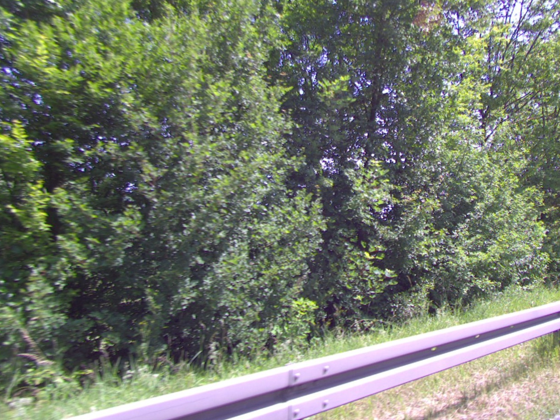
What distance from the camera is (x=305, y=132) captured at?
8.36 m

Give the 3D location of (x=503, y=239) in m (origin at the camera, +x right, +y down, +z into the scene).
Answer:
(4.29, 0.55, 8.34)

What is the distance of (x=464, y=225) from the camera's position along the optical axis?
26.4 feet

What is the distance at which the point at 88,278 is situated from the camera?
17.6 ft

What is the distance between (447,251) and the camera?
9118 mm

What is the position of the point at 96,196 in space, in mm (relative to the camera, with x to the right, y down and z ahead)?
(-2483, -167, 6303)

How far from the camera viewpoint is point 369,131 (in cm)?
812

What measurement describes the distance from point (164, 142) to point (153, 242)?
1.08 metres

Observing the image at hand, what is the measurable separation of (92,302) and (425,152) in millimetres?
6358

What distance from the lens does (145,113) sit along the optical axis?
18.2 ft

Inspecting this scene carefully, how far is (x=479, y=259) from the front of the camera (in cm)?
761

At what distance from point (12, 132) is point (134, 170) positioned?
120cm

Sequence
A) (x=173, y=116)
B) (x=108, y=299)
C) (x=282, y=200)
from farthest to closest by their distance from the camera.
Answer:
(x=282, y=200), (x=173, y=116), (x=108, y=299)

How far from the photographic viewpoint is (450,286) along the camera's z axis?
8.47 metres

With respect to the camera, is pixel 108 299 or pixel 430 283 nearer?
pixel 108 299

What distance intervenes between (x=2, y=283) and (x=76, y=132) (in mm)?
1878

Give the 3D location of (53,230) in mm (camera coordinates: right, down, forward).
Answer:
(-2499, 224, 5145)

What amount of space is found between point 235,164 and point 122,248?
173 cm

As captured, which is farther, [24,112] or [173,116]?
[173,116]

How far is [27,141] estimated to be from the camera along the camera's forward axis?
4547 millimetres

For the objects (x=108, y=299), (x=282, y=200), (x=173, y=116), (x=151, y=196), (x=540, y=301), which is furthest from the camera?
(x=540, y=301)

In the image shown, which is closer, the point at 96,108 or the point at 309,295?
the point at 96,108

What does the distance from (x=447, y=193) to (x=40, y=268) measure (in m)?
7.23
